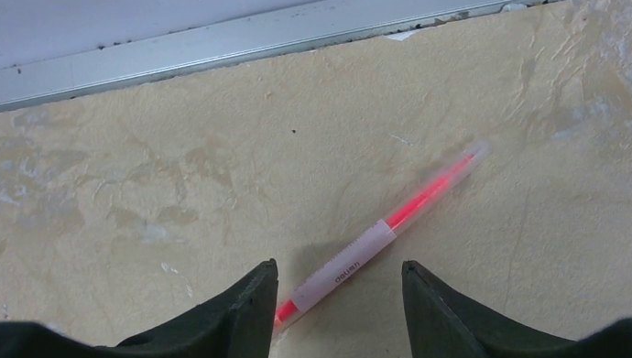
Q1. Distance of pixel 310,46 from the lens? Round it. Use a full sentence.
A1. From the lens, pixel 310,46 is about 19 cm away.

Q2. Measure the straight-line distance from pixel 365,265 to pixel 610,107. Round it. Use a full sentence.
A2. The direct distance between pixel 365,265 and pixel 610,107 works out to 12 cm.

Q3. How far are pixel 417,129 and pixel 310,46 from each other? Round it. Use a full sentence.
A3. Measured in 3D, the distance from pixel 417,129 to pixel 310,46 is 7 cm.

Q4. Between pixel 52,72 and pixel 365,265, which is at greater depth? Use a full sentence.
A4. Of the two, pixel 52,72 and pixel 365,265, the farther is pixel 52,72.

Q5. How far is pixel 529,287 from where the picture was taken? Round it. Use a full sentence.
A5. Looking through the camera, pixel 529,287 is about 15 cm away.

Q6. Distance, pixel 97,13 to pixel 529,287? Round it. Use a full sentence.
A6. The actual distance between pixel 97,13 and pixel 529,287 is close to 23 cm.

